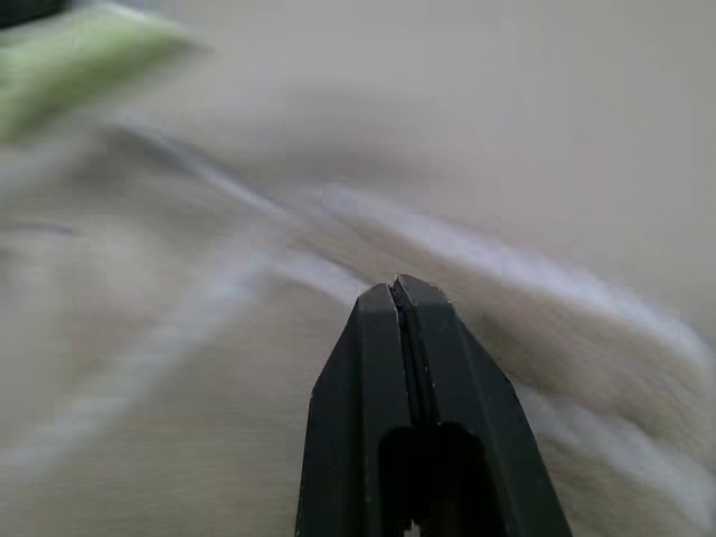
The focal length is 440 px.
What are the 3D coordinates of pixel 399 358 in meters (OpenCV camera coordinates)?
(0.007, 0.014, 0.067)

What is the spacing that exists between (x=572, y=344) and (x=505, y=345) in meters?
0.01

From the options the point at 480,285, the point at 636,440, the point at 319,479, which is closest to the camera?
the point at 319,479

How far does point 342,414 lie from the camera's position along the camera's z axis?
0.203 ft

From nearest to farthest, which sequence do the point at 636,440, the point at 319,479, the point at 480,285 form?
the point at 319,479, the point at 636,440, the point at 480,285

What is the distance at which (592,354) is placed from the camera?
9.1 centimetres

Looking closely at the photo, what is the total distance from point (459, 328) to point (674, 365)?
5.1 cm

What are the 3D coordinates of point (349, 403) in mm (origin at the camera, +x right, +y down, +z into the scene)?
(0, 19, 63)

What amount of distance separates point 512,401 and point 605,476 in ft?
0.10

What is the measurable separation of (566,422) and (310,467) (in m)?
0.05

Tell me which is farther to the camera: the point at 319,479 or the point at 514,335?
the point at 514,335

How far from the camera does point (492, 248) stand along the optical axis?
126 millimetres

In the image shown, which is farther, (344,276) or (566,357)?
(344,276)

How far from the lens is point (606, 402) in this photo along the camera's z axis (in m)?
0.08

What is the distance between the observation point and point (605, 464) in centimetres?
7.8

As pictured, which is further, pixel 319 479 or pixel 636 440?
pixel 636 440

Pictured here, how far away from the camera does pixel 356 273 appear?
0.13 metres

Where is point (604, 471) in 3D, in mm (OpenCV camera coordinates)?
(45, 36, 78)

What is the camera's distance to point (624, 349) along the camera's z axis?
0.09 m

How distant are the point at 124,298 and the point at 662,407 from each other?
16.3 cm

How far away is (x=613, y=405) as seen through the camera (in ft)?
0.27

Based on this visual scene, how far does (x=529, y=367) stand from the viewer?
9.1 centimetres
